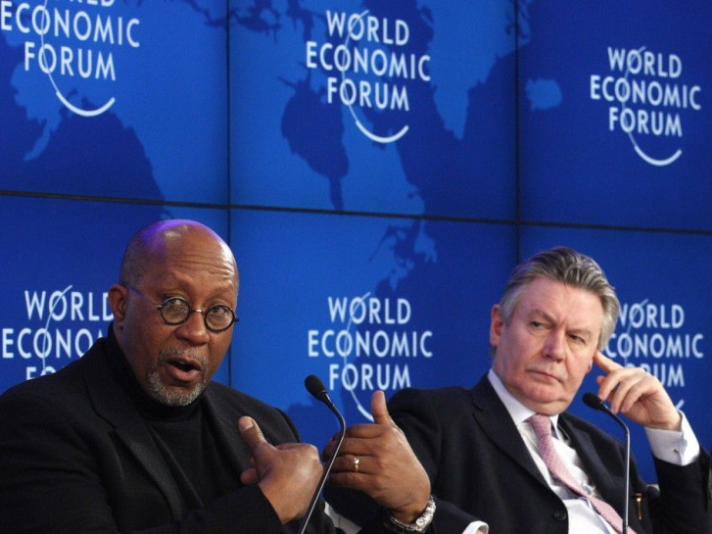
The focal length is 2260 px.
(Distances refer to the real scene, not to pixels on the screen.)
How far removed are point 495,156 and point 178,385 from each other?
179 inches

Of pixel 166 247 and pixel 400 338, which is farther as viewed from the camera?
pixel 400 338

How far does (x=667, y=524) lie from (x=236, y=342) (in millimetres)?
1806

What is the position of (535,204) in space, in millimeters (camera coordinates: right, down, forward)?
(726, -254, 9141)

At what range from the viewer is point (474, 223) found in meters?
8.82

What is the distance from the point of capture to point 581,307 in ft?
20.9

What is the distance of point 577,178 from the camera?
931 centimetres

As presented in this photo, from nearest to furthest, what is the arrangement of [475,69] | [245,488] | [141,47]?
[245,488] < [141,47] < [475,69]

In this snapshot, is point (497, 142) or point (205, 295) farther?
point (497, 142)

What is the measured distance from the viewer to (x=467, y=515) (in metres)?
5.11

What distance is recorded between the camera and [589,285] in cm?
641

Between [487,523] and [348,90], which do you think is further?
[348,90]

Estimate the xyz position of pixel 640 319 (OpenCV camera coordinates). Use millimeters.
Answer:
(1190, 222, 9446)

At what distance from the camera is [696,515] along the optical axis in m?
6.55

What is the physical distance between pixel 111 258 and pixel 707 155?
3559 millimetres

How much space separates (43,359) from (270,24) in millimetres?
1652

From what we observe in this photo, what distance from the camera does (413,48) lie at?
338 inches

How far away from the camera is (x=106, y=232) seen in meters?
7.33

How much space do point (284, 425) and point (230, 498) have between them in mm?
1016

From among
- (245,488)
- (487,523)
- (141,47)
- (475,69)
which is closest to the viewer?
(245,488)

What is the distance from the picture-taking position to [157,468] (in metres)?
4.40

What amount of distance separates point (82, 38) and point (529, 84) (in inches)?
98.5

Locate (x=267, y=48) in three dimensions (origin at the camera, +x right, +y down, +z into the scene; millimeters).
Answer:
(-311, -772, 7969)
